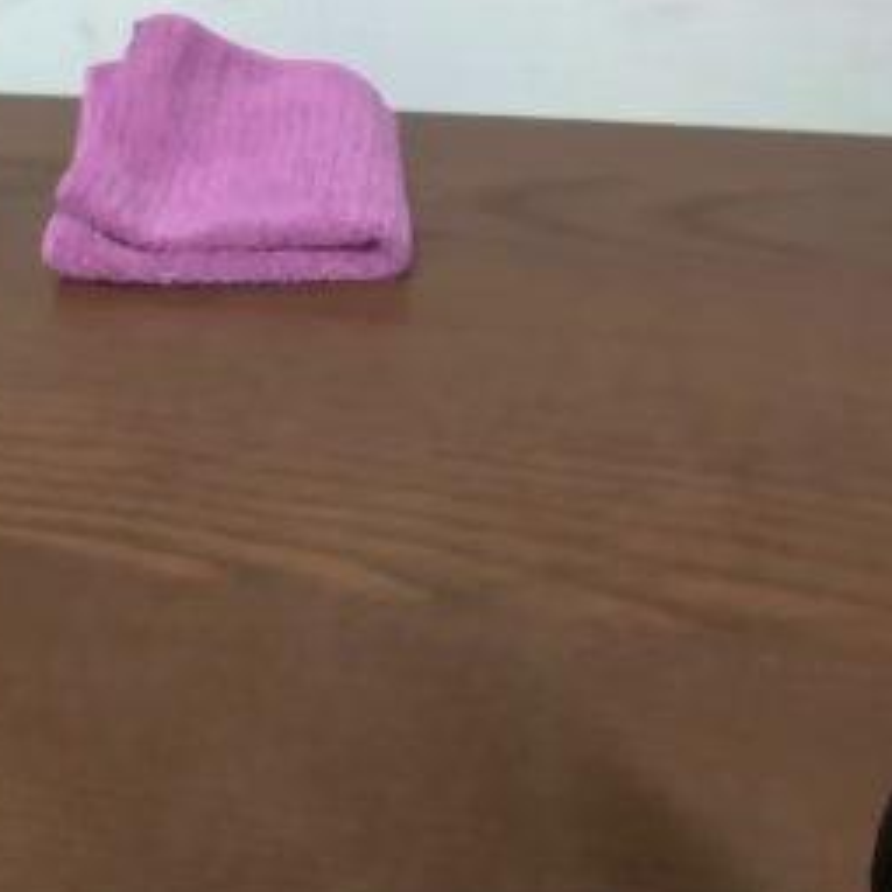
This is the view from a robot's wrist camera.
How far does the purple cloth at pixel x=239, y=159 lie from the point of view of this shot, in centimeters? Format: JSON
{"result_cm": 49.0}
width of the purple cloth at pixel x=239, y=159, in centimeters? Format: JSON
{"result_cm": 13.8}
